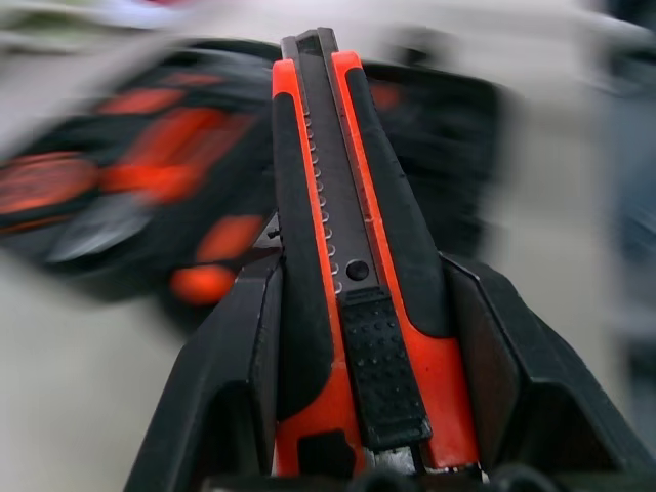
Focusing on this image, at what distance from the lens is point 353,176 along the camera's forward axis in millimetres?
110

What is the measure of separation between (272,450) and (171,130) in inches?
8.98

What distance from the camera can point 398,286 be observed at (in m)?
0.088

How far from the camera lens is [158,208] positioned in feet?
0.672

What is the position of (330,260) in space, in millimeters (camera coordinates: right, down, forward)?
(0, 3, 94)

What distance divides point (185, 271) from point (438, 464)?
146mm

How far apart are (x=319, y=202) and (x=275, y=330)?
3.9cm

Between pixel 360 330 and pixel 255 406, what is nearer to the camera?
pixel 255 406

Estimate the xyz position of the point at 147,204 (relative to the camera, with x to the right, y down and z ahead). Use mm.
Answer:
(-93, -22, 208)

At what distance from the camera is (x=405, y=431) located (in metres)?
0.070

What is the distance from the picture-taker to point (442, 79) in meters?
0.289

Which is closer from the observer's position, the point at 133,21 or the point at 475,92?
the point at 475,92

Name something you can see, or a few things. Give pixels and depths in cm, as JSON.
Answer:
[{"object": "knife", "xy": [354, 278], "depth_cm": 9.0}]

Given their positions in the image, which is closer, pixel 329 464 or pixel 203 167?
pixel 329 464

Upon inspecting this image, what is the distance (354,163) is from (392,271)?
0.037 meters

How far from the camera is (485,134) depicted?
0.836 feet

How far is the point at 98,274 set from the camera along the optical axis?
0.616 feet

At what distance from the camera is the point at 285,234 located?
10.1 cm
